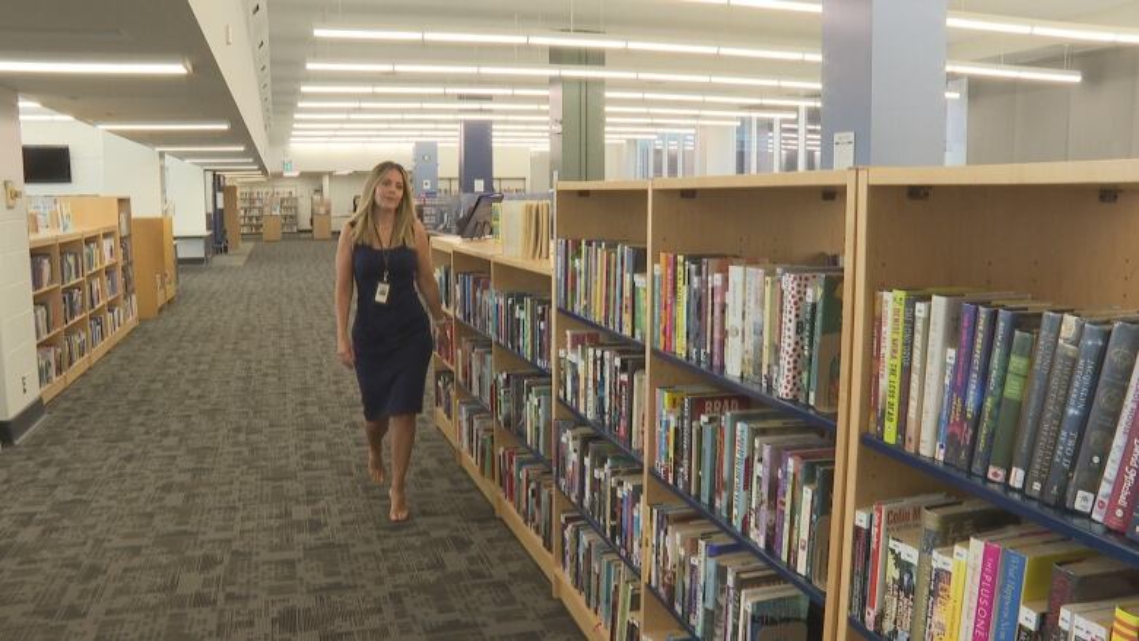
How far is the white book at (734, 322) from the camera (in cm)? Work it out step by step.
Edge pixels: (736, 264), (732, 378)
Actual span ~ 27.0 cm
Span in the image = sqrt((736 - 732)**2 + (378 - 264)**2) = 114 px
Focal length ~ 910 px
Distance from the camera = focal length * actual span / span in the image = 910 * 27.0 / 114 = 215.5 cm
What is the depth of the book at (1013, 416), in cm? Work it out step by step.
Edge pixels: (1026, 332), (995, 482)
Actual span ~ 23.2 cm
Span in the image = sqrt((1026 - 995)**2 + (482 - 332)**2) = 153 px
Distance from the camera = focal length * actual span / span in the image = 910 * 23.2 / 153 = 138.0 cm
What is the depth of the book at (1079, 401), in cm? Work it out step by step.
Edge pixels: (1098, 320), (1052, 506)
Actual span ~ 26.7 cm
Span in the image = sqrt((1098 - 1052)**2 + (506 - 320)**2) = 192 px
Distance from the camera = focal length * actual span / span in the image = 910 * 26.7 / 192 = 126.5 cm
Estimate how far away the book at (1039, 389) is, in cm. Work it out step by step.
Edge pixels: (1054, 309), (1015, 490)
Actual span ~ 27.1 cm
Span in the image = sqrt((1054 - 1015)**2 + (490 - 309)**2) = 185 px
Distance from the camera = focal length * actual span / span in the image = 910 * 27.1 / 185 = 133.3 cm
